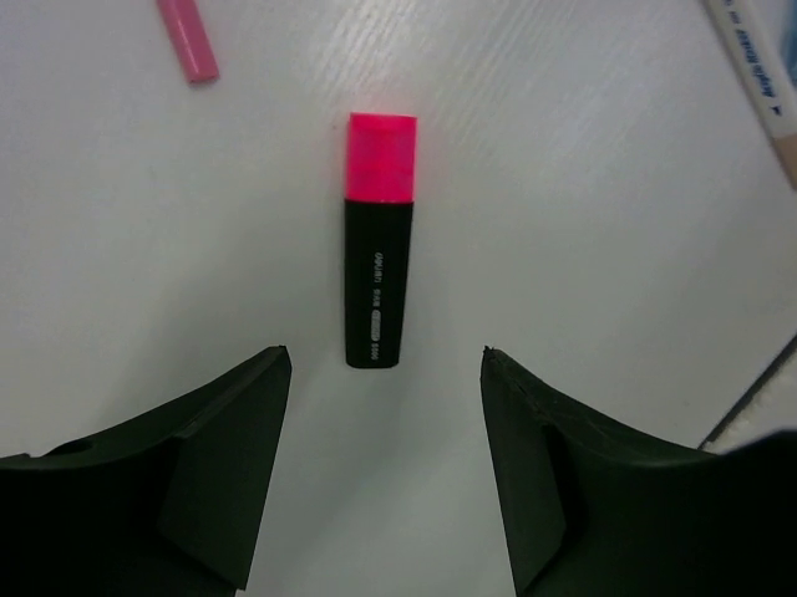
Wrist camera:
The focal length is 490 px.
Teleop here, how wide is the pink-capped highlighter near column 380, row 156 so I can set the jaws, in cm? About 2.5 cm.
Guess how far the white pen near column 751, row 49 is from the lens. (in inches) About 7.7 in.
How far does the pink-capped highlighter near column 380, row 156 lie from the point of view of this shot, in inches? About 7.1 in.
